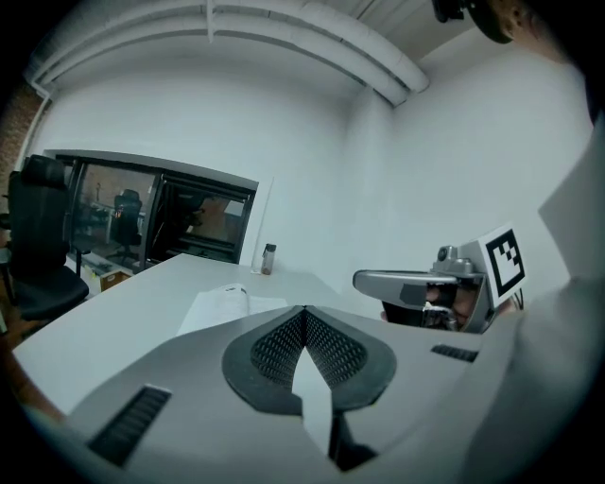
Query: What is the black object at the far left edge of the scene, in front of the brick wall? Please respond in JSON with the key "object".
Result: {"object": "office chair"}
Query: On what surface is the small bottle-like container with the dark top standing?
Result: On the white table
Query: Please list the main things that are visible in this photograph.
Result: The photograph shows gripper jaws, a white table, a small container, office chairs, a glass-paned opening, overhead pipes, a second gripper-like device with a black-and-white square marker, and part of a person.
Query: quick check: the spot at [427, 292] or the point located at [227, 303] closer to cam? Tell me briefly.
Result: Going with the spot at [427, 292].
